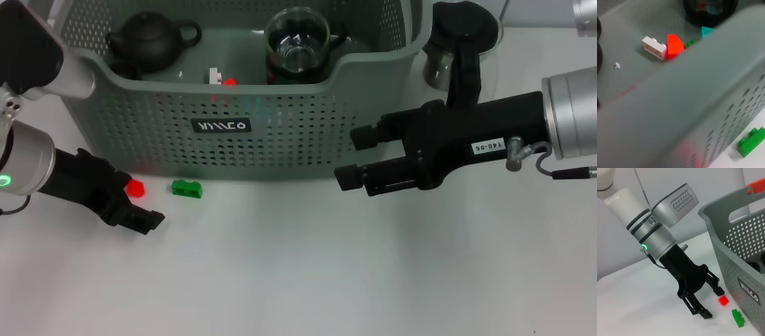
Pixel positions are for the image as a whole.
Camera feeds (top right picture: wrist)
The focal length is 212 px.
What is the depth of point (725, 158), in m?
0.21
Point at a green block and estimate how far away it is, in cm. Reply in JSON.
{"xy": [753, 140], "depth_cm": 20.8}
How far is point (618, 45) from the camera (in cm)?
27.7
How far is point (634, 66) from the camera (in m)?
0.26
